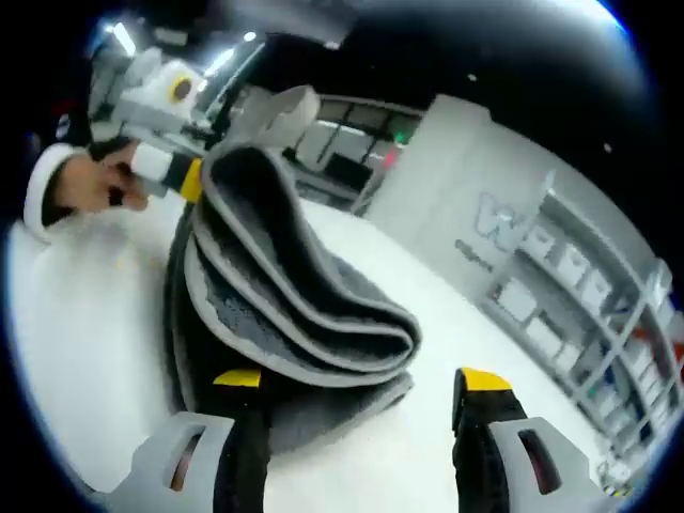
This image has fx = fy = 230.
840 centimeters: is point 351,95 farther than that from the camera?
no
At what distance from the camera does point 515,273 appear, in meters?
2.024
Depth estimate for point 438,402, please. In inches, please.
8.7
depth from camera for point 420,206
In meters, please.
2.412
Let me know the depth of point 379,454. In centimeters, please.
13.0
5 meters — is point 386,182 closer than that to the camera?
yes
